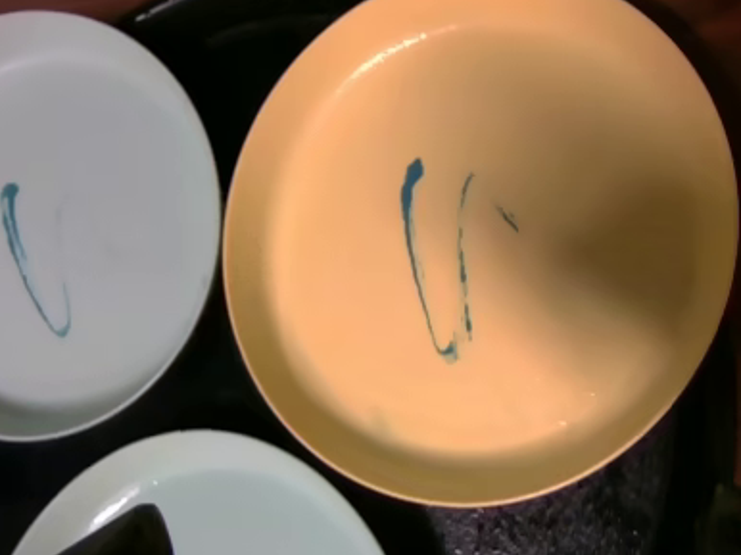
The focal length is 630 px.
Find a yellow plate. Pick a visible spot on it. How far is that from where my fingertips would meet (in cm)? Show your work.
Where the fingertips would meet: at (419, 547), depth ~ 9.5 cm
Yellow plate: at (475, 225), depth ~ 22.8 cm
Forward = object depth - fingertip depth = 22.8 - 9.5 = 13.3 cm
Right of the fingertips ~ 2.0 cm
Down from the fingertips ~ -6.9 cm
Distance = sqrt(forward**2 + right**2 + down**2) = sqrt(13.3**2 + 2.0**2 + (-6.9)**2) = 15.1 cm
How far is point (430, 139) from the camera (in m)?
0.234
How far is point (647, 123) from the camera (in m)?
0.201
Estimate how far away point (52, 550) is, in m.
0.255
